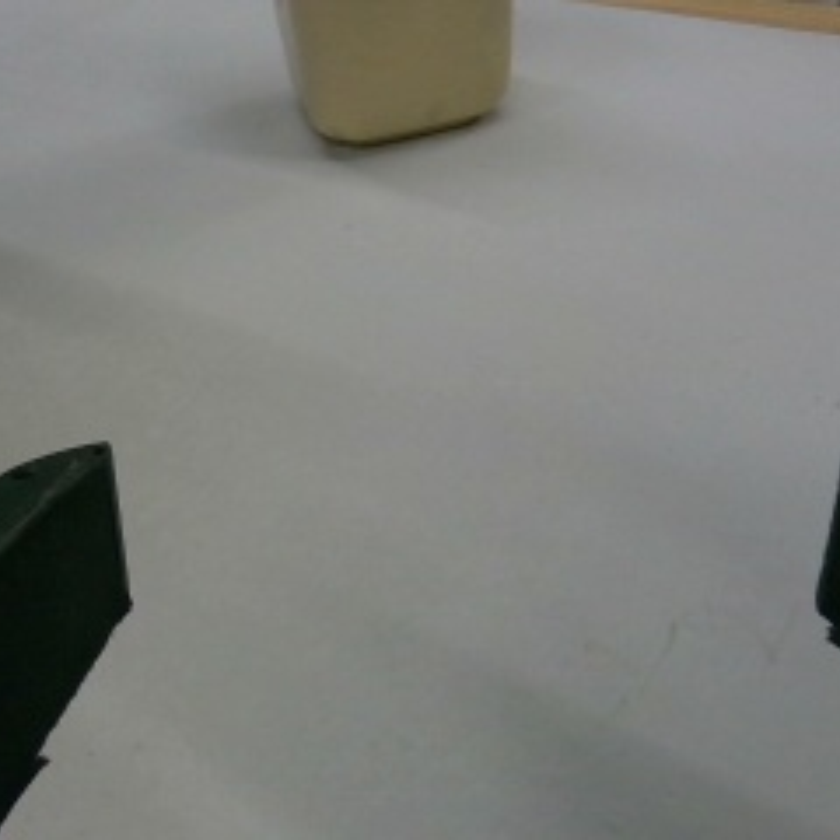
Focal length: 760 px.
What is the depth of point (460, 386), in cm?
20.3
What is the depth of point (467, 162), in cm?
28.3
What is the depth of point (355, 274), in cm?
24.2
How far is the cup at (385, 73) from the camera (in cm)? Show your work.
Actual size: about 8.2 cm
Opposite edges: (292, 73), (509, 73)
Apparent size = 509 - 292 = 217 px
Depth = focal length * actual size / apparent size = 760 * 8.2 / 217 = 28.7 cm
